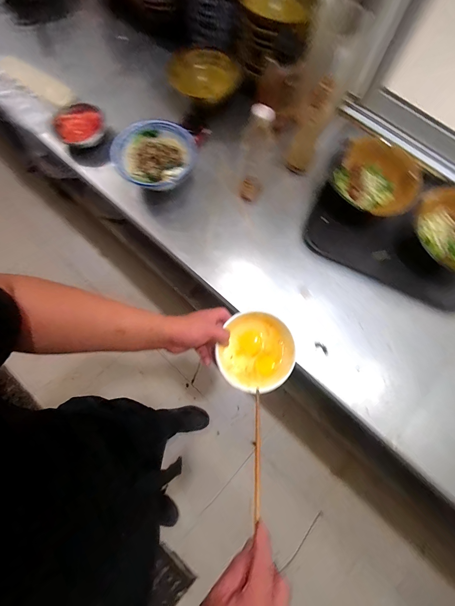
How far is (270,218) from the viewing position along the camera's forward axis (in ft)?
2.389

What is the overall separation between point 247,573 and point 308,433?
1090mm

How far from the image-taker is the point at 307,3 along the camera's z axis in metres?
0.693

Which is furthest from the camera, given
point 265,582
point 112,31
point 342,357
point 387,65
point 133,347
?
point 112,31

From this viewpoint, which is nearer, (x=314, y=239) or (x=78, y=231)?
(x=314, y=239)

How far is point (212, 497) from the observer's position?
120.8 centimetres

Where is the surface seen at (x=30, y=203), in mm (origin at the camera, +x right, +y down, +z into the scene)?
(-928, -470, 1304)

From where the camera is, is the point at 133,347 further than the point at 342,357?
No

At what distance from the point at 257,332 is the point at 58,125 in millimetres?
743

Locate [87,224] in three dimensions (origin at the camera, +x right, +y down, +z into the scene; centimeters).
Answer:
(-67.7, -38.2, 134.6)

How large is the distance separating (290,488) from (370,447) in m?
0.405

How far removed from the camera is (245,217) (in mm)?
720

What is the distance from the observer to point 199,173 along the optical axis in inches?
28.10

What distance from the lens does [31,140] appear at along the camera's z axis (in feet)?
2.590

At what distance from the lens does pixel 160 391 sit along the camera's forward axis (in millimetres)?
1321

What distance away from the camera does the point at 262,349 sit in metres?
0.519

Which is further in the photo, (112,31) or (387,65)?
(112,31)

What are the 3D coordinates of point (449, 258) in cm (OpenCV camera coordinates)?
(51.4, -10.3, 64.3)

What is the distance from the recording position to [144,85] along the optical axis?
87.3 centimetres

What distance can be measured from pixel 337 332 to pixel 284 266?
8.13 inches

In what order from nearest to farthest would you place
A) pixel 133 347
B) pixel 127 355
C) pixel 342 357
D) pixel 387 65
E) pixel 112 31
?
pixel 133 347, pixel 342 357, pixel 387 65, pixel 112 31, pixel 127 355

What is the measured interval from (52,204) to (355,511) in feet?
6.434

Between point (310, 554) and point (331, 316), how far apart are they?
1.198 m
